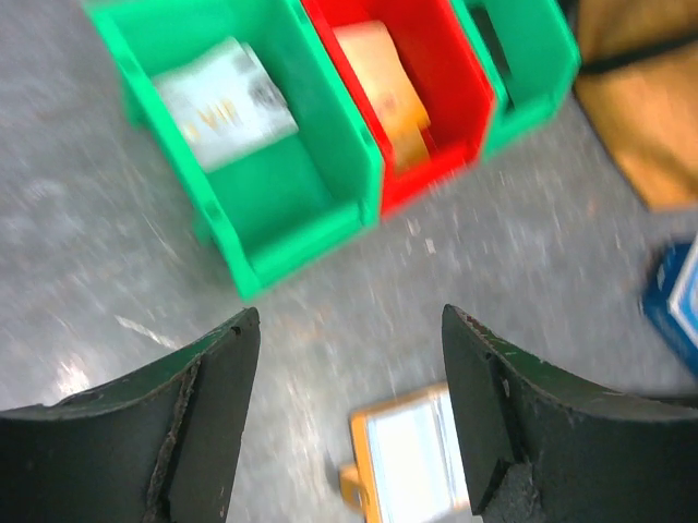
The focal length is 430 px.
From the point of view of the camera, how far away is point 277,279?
0.978ft

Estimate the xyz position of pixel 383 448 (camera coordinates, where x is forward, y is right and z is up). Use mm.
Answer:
(342, 22, -149)

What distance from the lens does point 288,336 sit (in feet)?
1.073

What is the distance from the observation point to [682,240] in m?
0.518

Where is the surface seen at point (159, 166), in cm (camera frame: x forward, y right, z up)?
(30.2, -13.9, 6.9)

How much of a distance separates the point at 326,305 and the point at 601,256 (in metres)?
0.340

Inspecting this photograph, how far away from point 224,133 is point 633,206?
0.487m

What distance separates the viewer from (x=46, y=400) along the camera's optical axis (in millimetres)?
261

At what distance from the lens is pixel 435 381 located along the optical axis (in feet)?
1.237

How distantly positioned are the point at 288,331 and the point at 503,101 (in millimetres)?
250

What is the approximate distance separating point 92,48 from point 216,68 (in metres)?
0.084

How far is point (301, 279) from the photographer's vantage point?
33.6 cm

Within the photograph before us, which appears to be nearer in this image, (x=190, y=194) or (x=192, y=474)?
(x=192, y=474)

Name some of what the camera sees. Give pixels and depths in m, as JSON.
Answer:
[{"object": "greyish-white credit card", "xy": [224, 104], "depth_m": 0.303}]

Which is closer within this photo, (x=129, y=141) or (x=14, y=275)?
(x=14, y=275)

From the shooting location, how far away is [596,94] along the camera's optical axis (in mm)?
470

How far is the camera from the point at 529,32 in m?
0.401
